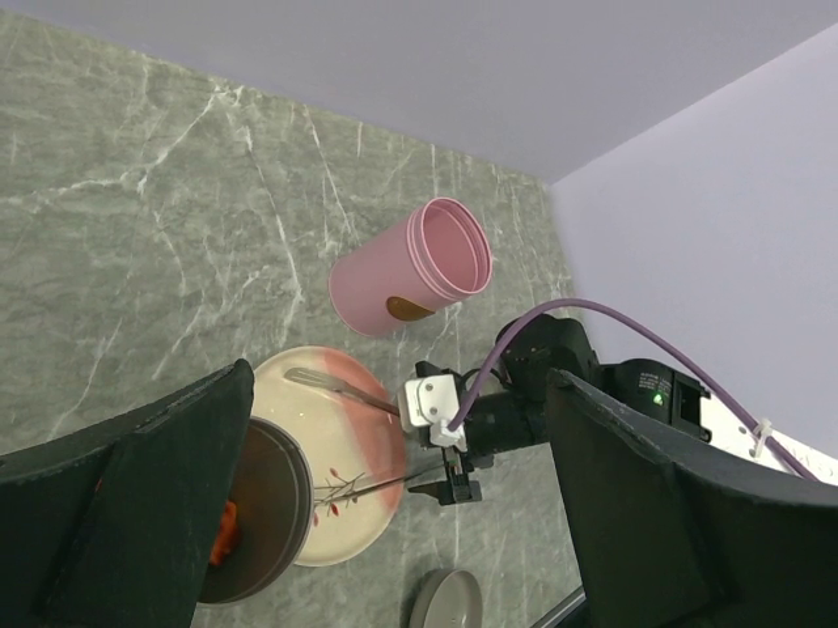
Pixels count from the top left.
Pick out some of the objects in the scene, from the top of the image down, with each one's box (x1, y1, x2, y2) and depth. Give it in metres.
1. pink cup: [329, 198, 492, 336]; 0.588 m
2. fork: [284, 368, 399, 417]; 0.519 m
3. dark gray bowl: [199, 417, 313, 607]; 0.335 m

